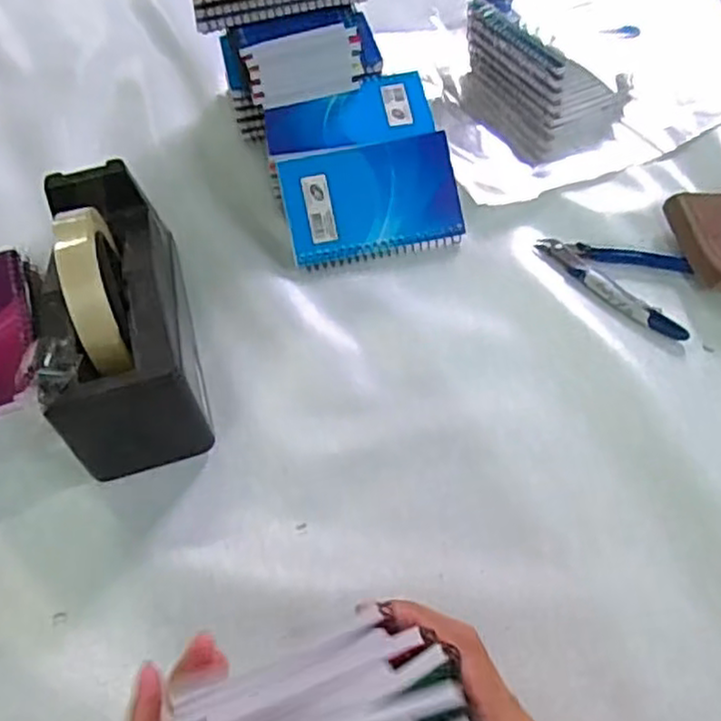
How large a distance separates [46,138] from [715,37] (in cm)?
61.1

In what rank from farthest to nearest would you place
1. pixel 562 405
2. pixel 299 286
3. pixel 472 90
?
pixel 472 90
pixel 299 286
pixel 562 405

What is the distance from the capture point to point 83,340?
393 mm

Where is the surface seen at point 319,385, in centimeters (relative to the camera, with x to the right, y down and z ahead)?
(-2.8, 1.7, 47.8)

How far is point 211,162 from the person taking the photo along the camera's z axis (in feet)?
2.057

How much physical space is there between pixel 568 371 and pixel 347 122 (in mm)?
263

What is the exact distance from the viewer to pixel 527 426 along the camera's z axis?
1.471ft

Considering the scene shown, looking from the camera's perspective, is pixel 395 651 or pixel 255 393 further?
pixel 255 393

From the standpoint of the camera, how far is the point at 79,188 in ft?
1.565

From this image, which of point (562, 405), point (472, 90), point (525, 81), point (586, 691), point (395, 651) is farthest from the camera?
point (472, 90)

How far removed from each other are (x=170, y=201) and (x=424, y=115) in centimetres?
22.6

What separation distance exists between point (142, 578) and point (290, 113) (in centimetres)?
36.9

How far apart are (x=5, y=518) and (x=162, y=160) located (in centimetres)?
33.7

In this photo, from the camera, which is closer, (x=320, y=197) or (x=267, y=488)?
(x=267, y=488)

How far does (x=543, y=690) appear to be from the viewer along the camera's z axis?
36.1 cm

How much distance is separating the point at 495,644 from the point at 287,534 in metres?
0.131

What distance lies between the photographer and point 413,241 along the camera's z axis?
54.1 cm

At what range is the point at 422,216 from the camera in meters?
0.540

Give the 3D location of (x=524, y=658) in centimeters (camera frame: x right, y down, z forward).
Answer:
(8.5, 15.5, 37.0)

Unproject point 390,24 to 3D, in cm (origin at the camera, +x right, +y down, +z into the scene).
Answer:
(3.1, -34.3, 72.5)

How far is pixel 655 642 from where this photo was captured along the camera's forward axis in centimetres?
37.1

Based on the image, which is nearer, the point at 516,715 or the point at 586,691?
the point at 516,715

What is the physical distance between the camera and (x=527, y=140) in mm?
652
